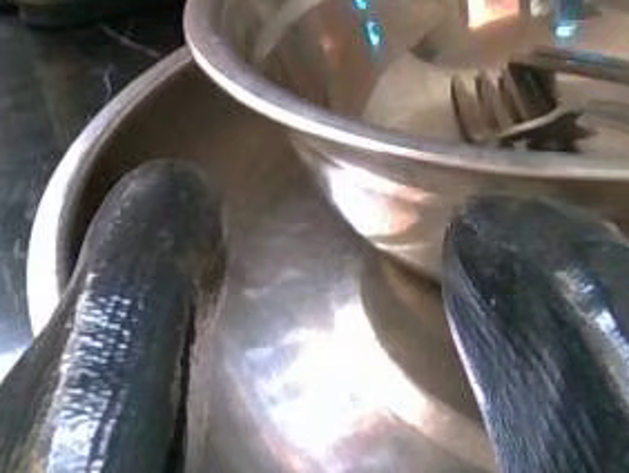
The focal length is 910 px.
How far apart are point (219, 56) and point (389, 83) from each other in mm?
54

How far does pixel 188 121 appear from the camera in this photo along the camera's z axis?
19.0cm

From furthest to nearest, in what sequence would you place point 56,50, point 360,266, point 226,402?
point 56,50 → point 360,266 → point 226,402

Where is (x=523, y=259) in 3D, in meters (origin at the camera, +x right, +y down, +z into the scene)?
(0.019, 0.002, 0.082)

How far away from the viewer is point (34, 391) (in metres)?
0.06

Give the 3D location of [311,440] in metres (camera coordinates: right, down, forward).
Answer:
(0.000, 0.033, 0.149)

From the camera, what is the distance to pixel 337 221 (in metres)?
0.19

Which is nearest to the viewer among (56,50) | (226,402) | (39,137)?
(226,402)

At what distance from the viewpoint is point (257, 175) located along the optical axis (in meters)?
0.19

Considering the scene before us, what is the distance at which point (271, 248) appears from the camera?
18.3cm

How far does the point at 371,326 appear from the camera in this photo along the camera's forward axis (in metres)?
0.17

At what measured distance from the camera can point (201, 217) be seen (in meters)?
0.09

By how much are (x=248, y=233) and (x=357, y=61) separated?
4.7 cm

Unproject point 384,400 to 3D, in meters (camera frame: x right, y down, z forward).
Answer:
(0.012, 0.027, 0.155)

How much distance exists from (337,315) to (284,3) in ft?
0.23

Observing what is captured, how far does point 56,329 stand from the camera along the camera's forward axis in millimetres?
68

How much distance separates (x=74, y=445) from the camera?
5.9 centimetres

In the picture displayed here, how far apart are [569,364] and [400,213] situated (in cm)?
8.7

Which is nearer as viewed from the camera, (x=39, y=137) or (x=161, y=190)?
(x=161, y=190)

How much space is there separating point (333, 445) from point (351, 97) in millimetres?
81

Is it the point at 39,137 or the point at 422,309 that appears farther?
the point at 39,137

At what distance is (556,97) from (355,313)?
6.7 cm
